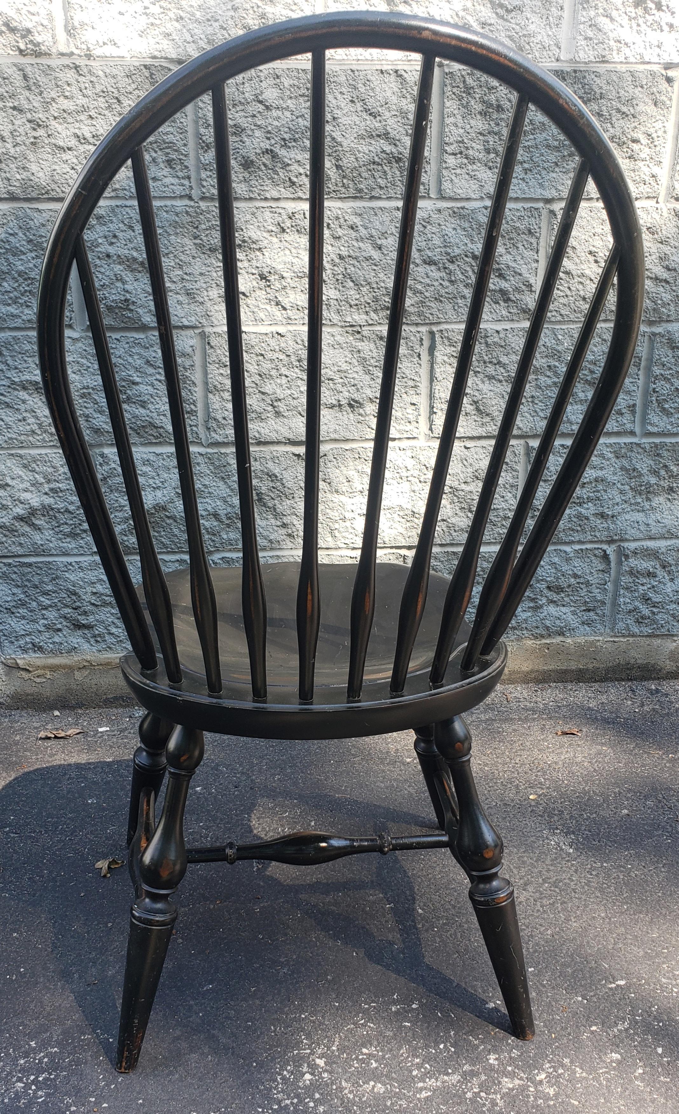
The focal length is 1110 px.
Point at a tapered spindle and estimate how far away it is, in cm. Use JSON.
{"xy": [387, 389], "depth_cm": 86.1}
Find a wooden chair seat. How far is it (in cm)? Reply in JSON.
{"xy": [330, 662], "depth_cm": 111.0}
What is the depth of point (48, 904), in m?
1.34
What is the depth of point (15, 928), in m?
1.29
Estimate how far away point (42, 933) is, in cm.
128.5
